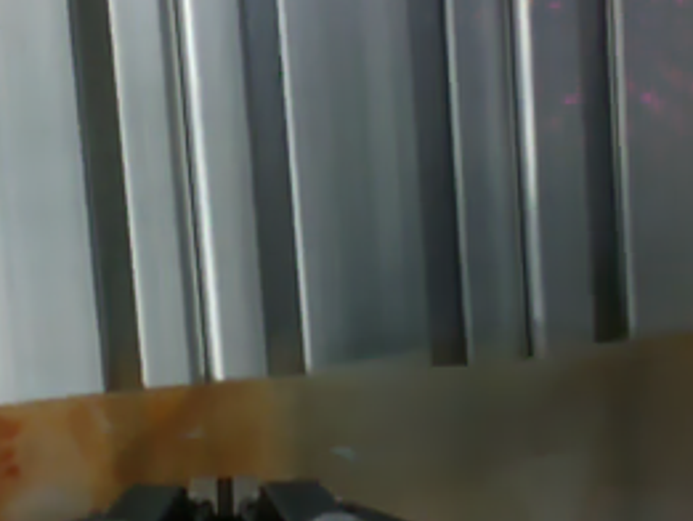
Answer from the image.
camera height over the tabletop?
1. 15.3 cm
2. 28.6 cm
2. 28.6 cm
